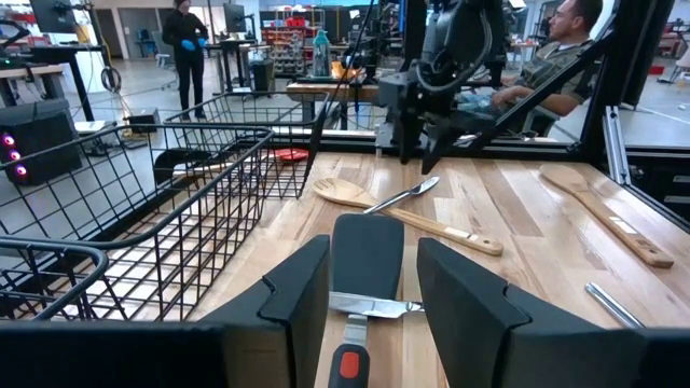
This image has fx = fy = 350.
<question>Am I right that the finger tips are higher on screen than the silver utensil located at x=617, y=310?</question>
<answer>yes</answer>
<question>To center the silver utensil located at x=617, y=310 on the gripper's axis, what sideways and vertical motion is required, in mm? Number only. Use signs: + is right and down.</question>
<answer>[+215, +133]</answer>
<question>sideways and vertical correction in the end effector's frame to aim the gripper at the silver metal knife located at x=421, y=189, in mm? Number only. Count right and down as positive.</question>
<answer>[+96, +108]</answer>
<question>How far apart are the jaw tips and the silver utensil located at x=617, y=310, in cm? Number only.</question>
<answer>29</answer>
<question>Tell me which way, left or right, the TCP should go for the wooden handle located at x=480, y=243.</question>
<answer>right</answer>
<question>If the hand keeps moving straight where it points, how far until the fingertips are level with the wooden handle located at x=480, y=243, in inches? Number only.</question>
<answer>9</answer>
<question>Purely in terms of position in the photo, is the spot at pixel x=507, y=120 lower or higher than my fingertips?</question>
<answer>higher</answer>
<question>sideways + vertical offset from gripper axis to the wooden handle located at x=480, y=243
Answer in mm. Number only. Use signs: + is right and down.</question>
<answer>[+132, +120]</answer>
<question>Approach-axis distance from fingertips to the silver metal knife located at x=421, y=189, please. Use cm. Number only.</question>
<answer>39</answer>
